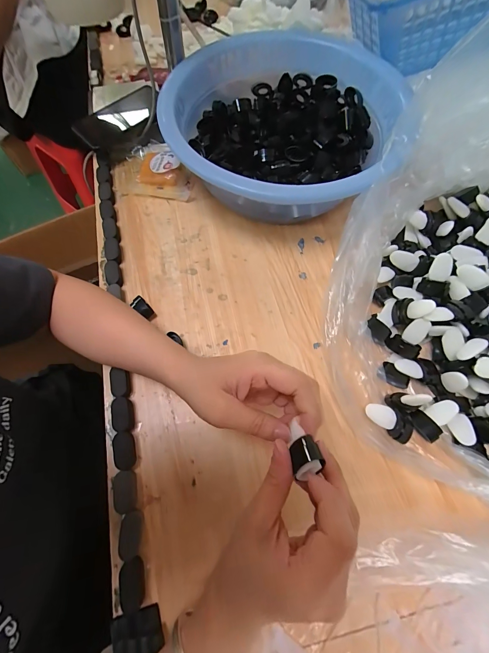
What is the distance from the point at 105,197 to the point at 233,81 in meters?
0.303

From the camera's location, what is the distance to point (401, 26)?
0.405 metres

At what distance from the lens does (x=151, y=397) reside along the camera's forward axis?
1.114 feet

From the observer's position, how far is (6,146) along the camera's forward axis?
3.876 ft

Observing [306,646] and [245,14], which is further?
[245,14]

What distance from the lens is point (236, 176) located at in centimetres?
32.4

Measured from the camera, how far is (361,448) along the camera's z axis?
1.076ft

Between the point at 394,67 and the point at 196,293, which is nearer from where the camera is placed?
the point at 196,293

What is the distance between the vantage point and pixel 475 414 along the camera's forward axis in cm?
33.6

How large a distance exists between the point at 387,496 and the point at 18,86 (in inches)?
39.45

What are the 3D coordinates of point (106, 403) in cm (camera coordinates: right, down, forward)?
(-16.5, 8.9, 33.6)

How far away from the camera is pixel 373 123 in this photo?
1.494ft

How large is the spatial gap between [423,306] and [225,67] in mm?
486

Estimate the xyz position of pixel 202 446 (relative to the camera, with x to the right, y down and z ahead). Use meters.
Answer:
(-0.048, 0.132, 0.325)

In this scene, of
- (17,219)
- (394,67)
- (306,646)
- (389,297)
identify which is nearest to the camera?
(306,646)

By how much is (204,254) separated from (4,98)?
0.685 meters

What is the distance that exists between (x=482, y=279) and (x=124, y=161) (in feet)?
1.815

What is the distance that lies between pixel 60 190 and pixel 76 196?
5.4cm

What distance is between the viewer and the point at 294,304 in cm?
39.7

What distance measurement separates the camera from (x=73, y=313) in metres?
0.279

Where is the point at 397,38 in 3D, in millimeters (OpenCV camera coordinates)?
(223, -425, 415)

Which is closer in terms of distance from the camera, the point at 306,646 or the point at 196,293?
the point at 306,646

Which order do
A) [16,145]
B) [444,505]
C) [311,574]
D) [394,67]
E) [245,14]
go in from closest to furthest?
1. [311,574]
2. [444,505]
3. [394,67]
4. [245,14]
5. [16,145]
